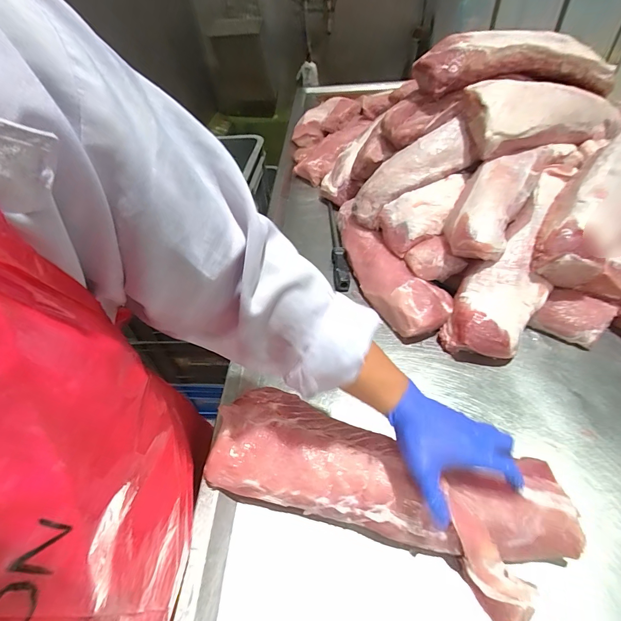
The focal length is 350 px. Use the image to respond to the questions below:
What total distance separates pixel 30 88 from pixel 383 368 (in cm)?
34.6

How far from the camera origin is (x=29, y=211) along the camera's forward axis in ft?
0.554

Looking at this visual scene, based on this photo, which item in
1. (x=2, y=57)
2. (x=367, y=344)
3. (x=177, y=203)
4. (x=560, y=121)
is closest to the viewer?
(x=2, y=57)

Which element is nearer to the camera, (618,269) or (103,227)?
(103,227)

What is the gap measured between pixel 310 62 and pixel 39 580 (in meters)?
2.525

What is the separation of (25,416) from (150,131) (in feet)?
0.575

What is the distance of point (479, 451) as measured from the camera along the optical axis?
38.9 centimetres

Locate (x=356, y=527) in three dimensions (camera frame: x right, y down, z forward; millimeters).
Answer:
(57, 271, 440)

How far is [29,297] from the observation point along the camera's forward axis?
18.6cm

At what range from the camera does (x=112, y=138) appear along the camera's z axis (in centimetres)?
19.0

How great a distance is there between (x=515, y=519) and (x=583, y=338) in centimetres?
38.4

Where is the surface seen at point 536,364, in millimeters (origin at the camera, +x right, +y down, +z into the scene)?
(388, 93, 606)

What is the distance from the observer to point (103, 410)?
0.755 ft

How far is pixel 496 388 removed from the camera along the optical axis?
583 millimetres

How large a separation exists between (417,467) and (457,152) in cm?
63.3

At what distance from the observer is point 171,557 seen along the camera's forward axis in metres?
0.325

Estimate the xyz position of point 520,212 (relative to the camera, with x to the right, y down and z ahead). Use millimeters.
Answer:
(406, -190, 684)

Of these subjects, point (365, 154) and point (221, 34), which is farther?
point (221, 34)

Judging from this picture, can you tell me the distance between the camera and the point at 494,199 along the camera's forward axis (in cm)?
64.9

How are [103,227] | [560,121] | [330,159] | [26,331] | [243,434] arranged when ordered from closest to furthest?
[26,331], [103,227], [243,434], [560,121], [330,159]

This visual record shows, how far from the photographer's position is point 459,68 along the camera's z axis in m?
0.718

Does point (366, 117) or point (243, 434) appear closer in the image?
point (243, 434)

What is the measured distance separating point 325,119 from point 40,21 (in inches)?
50.72
